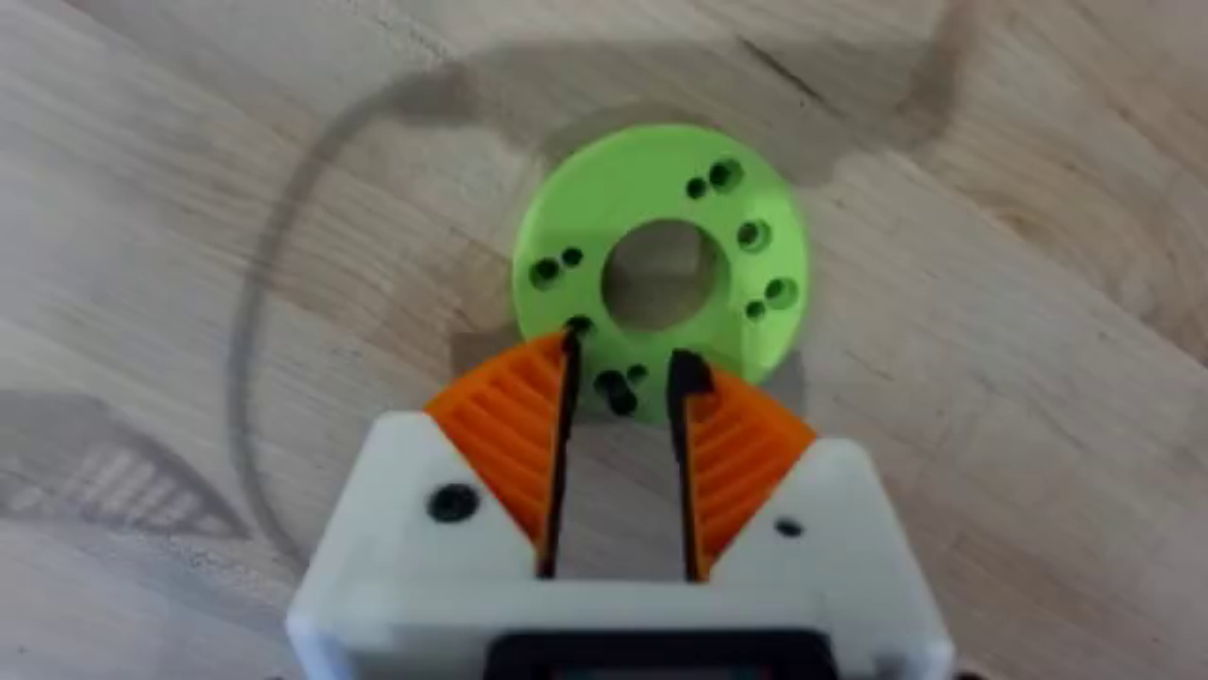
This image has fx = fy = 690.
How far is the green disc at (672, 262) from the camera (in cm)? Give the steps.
True size ≈ 8.7 cm
Opposite edges: (518, 323), (799, 213)
Size in the image = √((799 - 518)² + (323 - 213)²) = 302 px
Depth = focal length × true size / size in the image = 690 × 8.7 / 302 = 19.9 cm
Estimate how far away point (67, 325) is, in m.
0.206
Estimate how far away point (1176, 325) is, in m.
0.237
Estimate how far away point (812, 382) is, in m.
0.231
